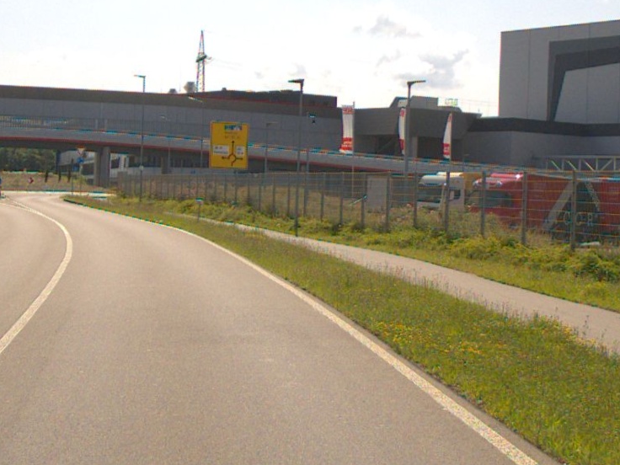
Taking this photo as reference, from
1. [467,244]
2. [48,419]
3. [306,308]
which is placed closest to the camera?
[48,419]

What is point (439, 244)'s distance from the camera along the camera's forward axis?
35.0 metres

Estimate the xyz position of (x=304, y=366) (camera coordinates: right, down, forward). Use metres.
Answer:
(-0.05, 1.09, 11.63)

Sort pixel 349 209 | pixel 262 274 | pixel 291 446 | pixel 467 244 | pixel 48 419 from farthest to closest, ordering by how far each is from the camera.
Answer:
pixel 349 209 > pixel 467 244 > pixel 262 274 > pixel 48 419 > pixel 291 446

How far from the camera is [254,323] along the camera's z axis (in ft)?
49.2

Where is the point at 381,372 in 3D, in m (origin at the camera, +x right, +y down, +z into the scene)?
(0.58, 1.10, 11.28)

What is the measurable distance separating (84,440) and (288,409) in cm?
175

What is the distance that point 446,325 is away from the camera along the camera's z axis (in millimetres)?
15417

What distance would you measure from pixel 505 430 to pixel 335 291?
10.0 metres

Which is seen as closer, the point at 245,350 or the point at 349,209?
the point at 245,350

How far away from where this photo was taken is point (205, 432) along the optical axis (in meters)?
8.47

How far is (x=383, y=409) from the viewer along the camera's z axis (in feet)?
30.9

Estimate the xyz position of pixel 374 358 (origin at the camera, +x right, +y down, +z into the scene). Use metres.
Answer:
(0.57, 1.06, 12.19)

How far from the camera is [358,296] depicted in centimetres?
1767

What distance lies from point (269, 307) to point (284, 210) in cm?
3692

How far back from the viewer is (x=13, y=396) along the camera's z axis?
32.5 ft

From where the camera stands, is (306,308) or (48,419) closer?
(48,419)

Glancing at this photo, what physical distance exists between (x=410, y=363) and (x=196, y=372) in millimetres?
1960

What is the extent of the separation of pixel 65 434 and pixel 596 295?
1442 centimetres

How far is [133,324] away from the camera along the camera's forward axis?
14682 mm

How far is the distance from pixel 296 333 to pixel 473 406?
14.8ft

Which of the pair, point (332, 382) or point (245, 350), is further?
point (245, 350)

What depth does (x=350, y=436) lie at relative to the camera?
336 inches
